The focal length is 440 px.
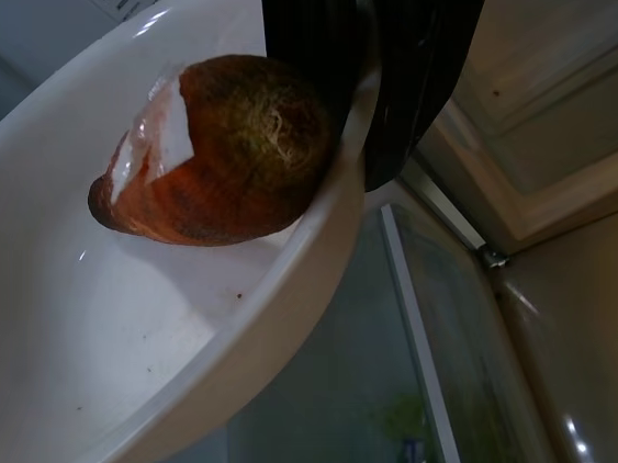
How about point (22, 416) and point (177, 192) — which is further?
point (22, 416)

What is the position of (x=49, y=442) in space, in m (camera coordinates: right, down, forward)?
(-0.069, 0.056, 0.114)

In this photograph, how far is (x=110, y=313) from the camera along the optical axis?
0.468ft

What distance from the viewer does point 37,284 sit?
0.150 metres

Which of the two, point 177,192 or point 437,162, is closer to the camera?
point 177,192

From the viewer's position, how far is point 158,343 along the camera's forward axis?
129 mm

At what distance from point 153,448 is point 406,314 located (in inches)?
14.47

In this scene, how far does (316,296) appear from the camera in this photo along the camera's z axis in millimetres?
78

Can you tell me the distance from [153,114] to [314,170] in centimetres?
2.8

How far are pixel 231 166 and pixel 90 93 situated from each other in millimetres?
120

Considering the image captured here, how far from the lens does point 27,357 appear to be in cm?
13.5

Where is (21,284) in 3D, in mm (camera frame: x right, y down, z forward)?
(-98, 18, 148)

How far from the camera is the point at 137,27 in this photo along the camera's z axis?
5.87 inches

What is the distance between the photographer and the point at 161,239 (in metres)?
0.092

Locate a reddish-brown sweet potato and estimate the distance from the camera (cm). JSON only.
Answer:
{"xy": [221, 151], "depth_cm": 6.4}

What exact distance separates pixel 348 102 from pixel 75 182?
0.413ft

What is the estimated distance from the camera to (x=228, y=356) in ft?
0.207

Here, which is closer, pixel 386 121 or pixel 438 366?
pixel 386 121
